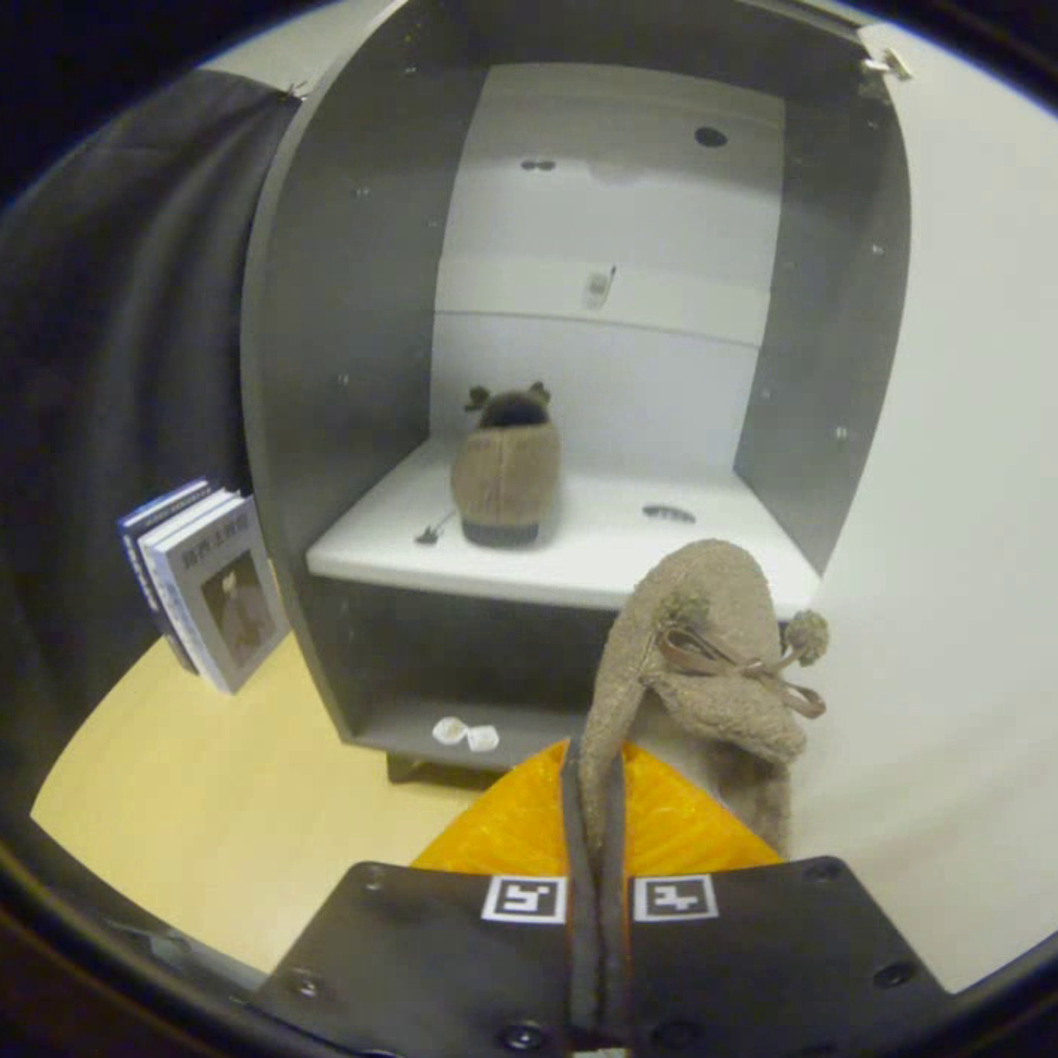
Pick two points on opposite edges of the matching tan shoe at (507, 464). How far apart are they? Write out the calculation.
True size ≈ 6.8 cm
Edge pixels: (452, 462), (559, 466)
Size in pixels = √((559 - 452)² + (466 - 462)²) = 107 px
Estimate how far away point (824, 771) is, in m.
0.255
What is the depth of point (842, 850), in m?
0.210
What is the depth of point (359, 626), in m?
0.366
